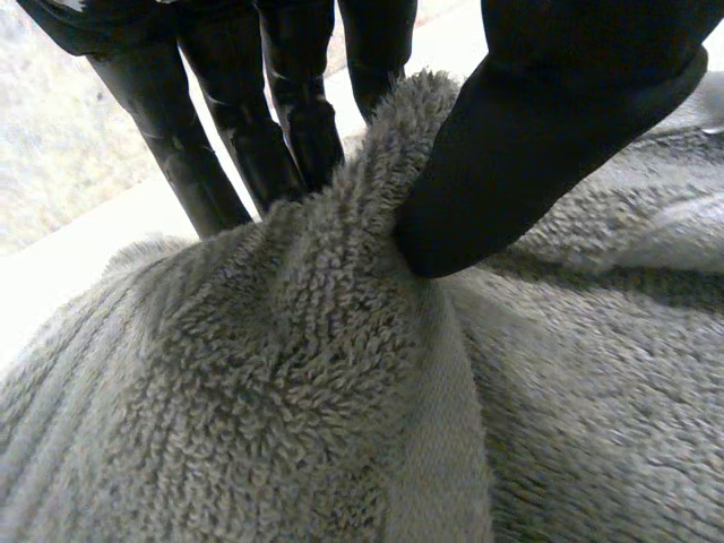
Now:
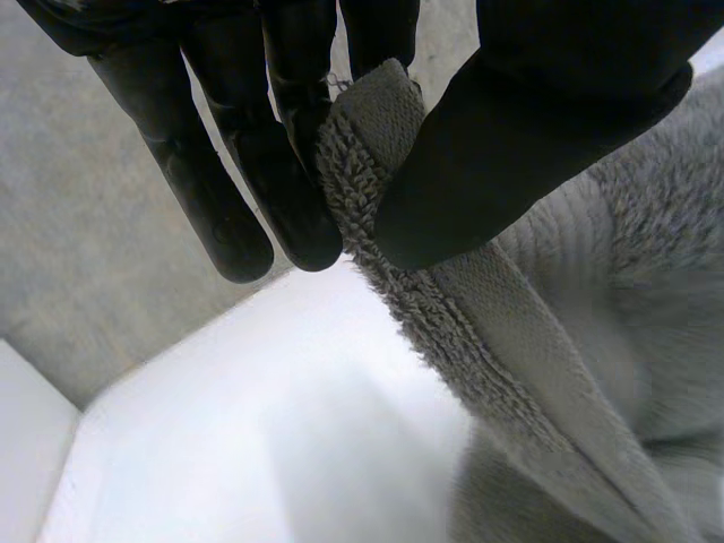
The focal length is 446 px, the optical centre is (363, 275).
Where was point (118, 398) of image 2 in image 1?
out of view
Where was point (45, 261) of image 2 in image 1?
out of view
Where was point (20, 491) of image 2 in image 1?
out of view
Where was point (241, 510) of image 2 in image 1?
out of view
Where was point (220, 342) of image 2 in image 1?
[41, 260]
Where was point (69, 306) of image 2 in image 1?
out of view
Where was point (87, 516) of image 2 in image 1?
out of view
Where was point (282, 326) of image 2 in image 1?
[118, 235]
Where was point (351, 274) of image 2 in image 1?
hidden
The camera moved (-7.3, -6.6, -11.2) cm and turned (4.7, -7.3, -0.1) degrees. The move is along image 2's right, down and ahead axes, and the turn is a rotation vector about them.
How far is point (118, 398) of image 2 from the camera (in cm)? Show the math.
Same point in image 1: out of view, so can't triangulate
Estimated depth ≈ 58.4 cm
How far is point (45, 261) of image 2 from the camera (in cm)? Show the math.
Same point in image 1: out of view, so can't triangulate
Estimated depth ≈ 56.1 cm
